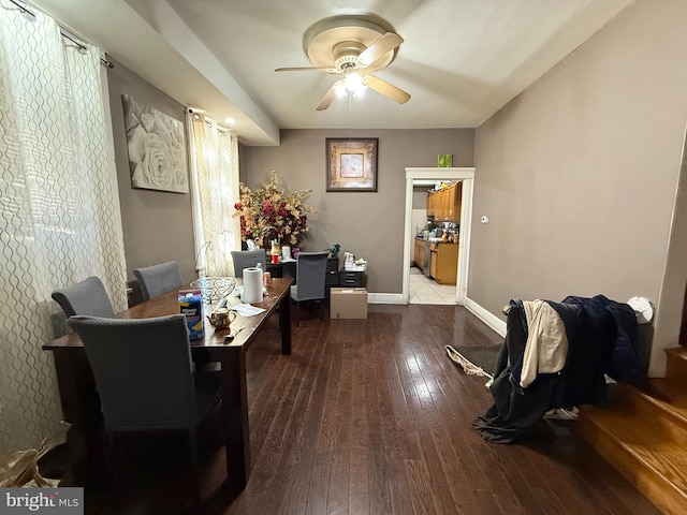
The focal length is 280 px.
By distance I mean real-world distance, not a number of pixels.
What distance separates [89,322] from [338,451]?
1.40 m

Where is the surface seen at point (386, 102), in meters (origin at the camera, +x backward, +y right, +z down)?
(-3.19, 0.49, -1.75)

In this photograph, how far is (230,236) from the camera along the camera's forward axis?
3.68 m

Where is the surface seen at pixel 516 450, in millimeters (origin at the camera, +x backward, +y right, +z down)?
(-1651, 1010, 1123)

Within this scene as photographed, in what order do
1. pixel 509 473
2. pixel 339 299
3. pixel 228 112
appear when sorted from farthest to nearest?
pixel 339 299
pixel 228 112
pixel 509 473

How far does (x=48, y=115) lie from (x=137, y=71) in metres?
0.87

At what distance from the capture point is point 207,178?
3.11 m

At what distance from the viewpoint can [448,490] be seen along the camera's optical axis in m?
1.40

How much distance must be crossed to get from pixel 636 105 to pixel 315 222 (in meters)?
3.53

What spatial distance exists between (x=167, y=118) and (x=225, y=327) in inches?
86.3

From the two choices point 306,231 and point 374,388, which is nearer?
point 374,388

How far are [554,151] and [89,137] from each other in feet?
11.5

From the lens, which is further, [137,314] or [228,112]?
[228,112]

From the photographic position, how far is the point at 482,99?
3.10m

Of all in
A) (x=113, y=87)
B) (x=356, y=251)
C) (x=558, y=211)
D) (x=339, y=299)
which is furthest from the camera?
(x=356, y=251)

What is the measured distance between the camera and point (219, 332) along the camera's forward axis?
1.40m

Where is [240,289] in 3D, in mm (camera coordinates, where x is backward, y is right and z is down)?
(-2156, -780, 241)

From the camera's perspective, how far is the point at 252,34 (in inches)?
79.9

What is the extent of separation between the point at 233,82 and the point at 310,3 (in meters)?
1.23

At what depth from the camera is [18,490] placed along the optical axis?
1146 mm

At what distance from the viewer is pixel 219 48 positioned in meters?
2.20

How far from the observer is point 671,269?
1.56 meters

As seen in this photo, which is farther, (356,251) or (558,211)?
(356,251)
